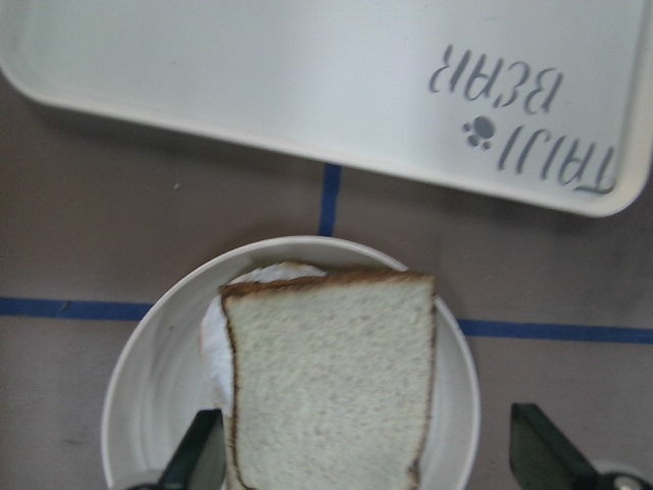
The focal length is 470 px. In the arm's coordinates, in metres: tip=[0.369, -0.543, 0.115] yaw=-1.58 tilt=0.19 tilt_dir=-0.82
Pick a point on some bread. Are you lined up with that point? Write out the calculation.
Bread: at (334, 349)
Where the gripper would land: (334, 372)
Error right in the image ≈ 0.000 m
Error up in the image ≈ 0.011 m
Image right, in the arm's axes = (cos(yaw), sin(yaw)) = (cos(-1.58), sin(-1.58)) = (-0.009, -1.000)
Image up, in the arm's axes = (-sin(yaw), cos(yaw)) = (1.000, -0.009)
Move = error right × image right + error up × image up = 0.000 × (-0.009, -1.000) + 0.011 × (1.000, -0.009) = (0.011, 0.000) m
Goal = tip + move = (0.369, -0.543) + (0.011, 0.000) = (0.380, -0.543) m
Distance to move = √(0.011² + 0.000²) = 0.011 m
Lined up (within 0.02 m)? 0.011 < 0.02, so yes
